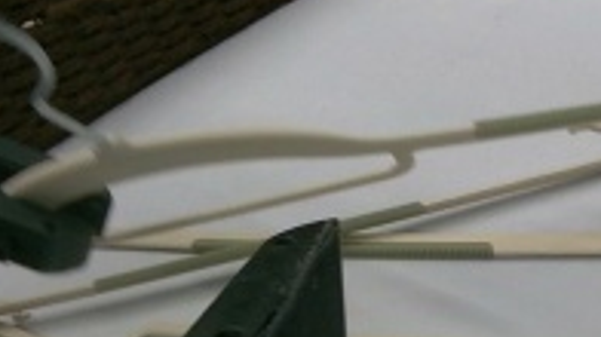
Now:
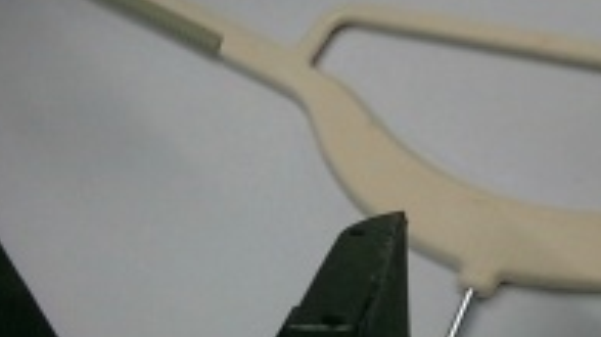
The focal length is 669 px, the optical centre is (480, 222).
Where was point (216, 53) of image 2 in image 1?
out of view
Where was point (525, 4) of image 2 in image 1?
hidden
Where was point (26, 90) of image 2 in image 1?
out of view
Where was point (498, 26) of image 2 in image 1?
hidden
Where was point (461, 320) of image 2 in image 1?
out of view
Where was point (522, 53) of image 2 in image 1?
out of view
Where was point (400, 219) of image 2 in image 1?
on the gripper
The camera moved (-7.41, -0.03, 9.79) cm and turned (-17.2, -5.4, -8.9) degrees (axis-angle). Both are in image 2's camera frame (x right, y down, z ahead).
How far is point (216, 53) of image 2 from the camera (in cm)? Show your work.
In image 1: out of view, so can't triangulate
Depth by eye ≈ 19.4 cm
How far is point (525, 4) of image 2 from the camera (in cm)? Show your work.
In image 1: hidden, so can't triangulate
Depth by eye ≈ 18.6 cm
